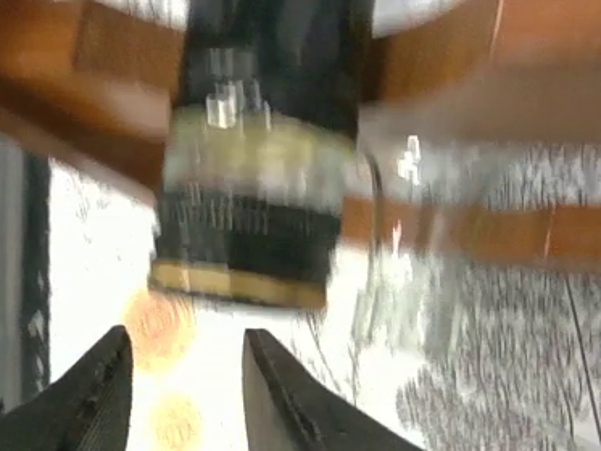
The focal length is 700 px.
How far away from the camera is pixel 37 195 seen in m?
0.32

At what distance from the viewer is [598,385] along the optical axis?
0.22m

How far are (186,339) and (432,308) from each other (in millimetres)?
94

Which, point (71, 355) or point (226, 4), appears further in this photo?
point (71, 355)

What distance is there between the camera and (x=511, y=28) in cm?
9.0

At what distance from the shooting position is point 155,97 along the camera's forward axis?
12.9 cm

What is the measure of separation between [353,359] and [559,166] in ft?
0.29

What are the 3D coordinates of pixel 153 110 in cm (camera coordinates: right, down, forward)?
(-3.0, -2.3, 13.8)

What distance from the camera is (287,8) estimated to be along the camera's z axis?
10.0cm

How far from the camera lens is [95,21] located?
0.399 ft

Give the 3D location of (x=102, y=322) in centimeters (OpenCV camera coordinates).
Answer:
(-8.4, 4.1, 28.4)

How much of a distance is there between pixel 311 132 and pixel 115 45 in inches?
1.78

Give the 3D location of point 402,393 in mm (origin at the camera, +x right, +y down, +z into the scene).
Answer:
(32, 56, 235)

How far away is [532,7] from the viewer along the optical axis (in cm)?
9.0

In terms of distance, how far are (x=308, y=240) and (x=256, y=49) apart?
0.03 metres

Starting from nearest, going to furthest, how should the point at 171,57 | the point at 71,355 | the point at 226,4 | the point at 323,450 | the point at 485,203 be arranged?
the point at 323,450, the point at 226,4, the point at 171,57, the point at 485,203, the point at 71,355

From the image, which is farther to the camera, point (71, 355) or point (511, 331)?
point (71, 355)

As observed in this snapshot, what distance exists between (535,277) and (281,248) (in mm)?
152

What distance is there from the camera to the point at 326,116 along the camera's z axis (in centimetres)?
10.2

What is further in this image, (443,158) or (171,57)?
(443,158)

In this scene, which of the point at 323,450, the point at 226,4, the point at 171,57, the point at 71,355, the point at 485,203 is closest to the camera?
the point at 323,450

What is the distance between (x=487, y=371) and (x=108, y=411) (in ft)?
0.50

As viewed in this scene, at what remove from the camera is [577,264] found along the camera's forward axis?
0.635 feet
